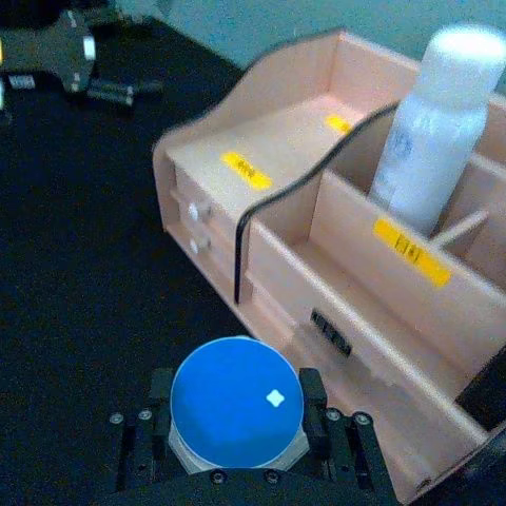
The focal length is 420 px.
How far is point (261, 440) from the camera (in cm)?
14.4
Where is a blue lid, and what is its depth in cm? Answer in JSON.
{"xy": [236, 397], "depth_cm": 15.1}
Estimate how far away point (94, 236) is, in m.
0.37
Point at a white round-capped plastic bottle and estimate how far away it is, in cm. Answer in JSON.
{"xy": [441, 118], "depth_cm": 20.2}
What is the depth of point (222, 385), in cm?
15.3
